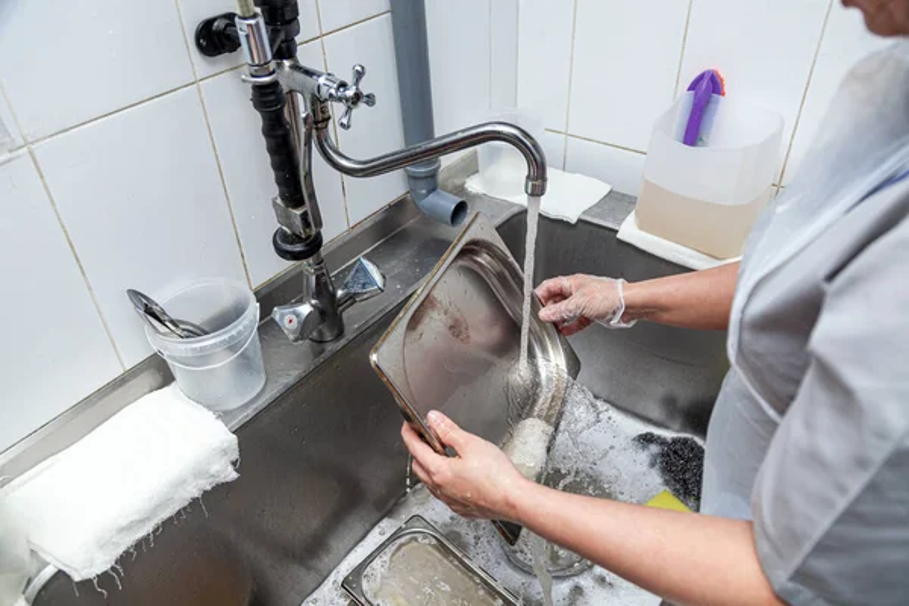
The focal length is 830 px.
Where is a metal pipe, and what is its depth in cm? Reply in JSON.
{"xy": [440, 150], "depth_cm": 90.3}
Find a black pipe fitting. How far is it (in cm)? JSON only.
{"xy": [279, 143], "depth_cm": 93.8}
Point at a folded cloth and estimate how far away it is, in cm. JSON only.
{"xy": [556, 193], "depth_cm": 132.5}
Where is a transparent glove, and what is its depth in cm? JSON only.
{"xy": [582, 302], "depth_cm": 102.6}
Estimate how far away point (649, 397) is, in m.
1.343
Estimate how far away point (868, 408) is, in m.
0.558
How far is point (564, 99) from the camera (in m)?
1.335
